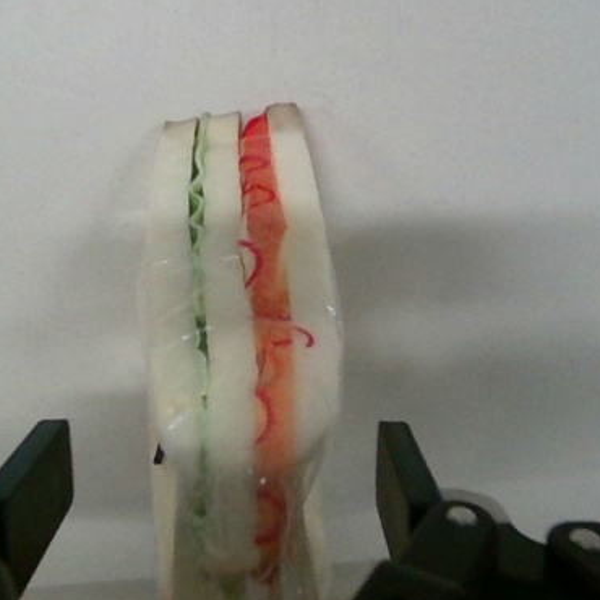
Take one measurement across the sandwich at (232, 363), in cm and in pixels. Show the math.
True size ≈ 4.6 cm
Edge pixels: (147, 368), (343, 358)
Apparent size = √((343 - 147)² + (368 - 358)²) = 196 px
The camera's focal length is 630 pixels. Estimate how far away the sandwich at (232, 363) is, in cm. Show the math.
Depth = focal length × true size / apparent size = 630 × 4.6 / 196 = 14.8 cm
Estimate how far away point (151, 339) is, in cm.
15.2
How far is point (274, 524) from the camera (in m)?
0.142
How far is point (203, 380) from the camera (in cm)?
14.3
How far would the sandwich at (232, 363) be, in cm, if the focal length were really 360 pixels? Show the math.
Depth = focal length × true size / apparent size = 360 × 4.6 / 196 = 8.4 cm
